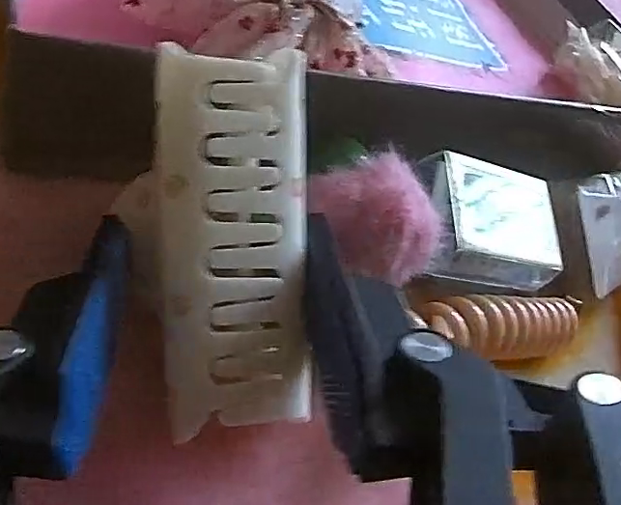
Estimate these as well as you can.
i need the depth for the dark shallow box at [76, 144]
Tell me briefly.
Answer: The dark shallow box at [76, 144] appears at a camera distance of 123 millimetres.
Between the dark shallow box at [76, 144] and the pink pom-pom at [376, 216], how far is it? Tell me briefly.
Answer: Straight-line distance, the pink pom-pom at [376, 216] to the dark shallow box at [76, 144]: 67 millimetres.
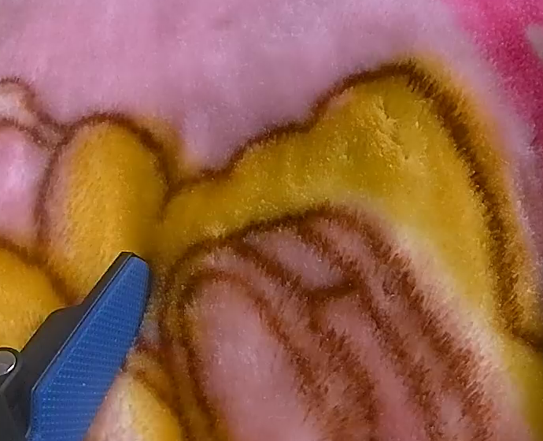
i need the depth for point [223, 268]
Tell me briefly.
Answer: Point [223, 268] appears at a camera distance of 101 millimetres.
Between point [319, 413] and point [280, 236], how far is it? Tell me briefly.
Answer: Straight-line distance, point [280, 236] to point [319, 413]: 38 millimetres.
